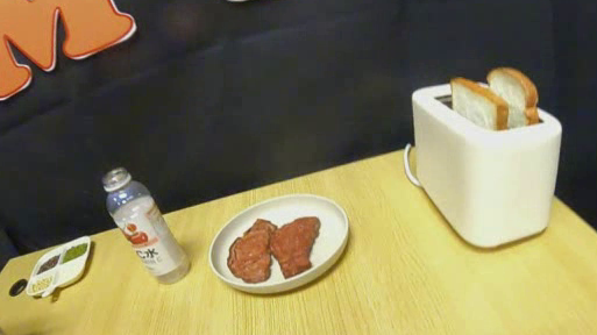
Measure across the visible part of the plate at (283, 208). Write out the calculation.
Actual span ≈ 19.5 cm
Edges: (212, 267), (348, 222)
Span in the image = √((348 - 212)² + (267 - 222)²) = 143 px
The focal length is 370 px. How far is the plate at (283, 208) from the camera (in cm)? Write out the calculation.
Distance from the camera = focal length · actual span / span in the image = 370 · 19.5 / 143 = 50.5 cm
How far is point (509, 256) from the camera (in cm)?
38.4
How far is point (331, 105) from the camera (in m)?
0.623
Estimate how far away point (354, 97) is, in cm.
61.8
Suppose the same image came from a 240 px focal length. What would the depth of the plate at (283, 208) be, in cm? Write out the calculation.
Distance from the camera = focal length · actual span / span in the image = 240 · 19.5 / 143 = 32.7 cm
